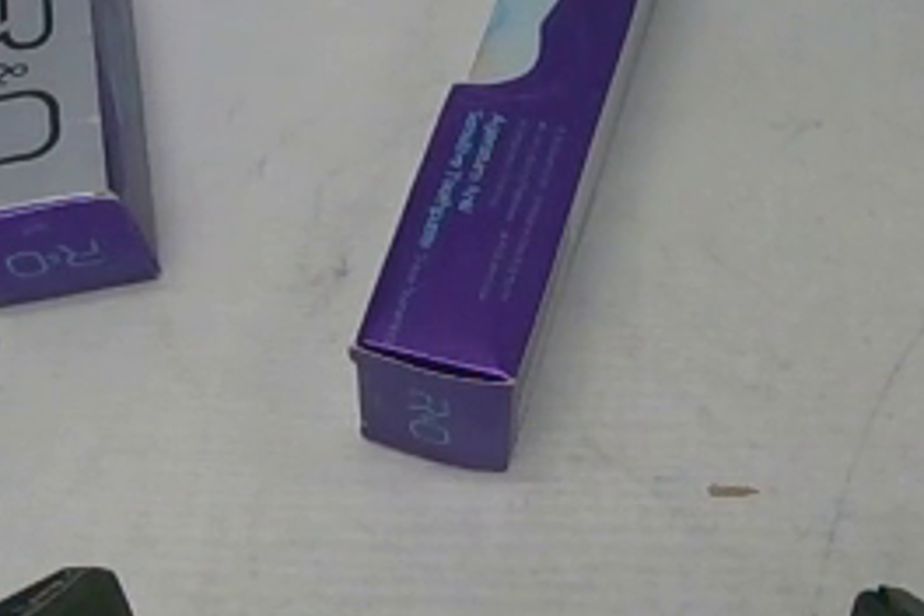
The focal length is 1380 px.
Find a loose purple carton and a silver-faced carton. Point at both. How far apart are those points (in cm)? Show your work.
Loose purple carton: at (519, 127), depth ≈ 34.4 cm
Silver-faced carton: at (19, 5), depth ≈ 37.4 cm
Gap across the image ≈ 14.3 cm
Depth gap = 37.4 - 34.4 = 3.0 cm
Total distance = √(gap across the image² + depth gap²) = √(14.3² + 3.0²) = 14.6 cm
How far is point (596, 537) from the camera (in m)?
0.347
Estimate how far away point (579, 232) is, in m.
0.375
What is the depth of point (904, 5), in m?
0.429
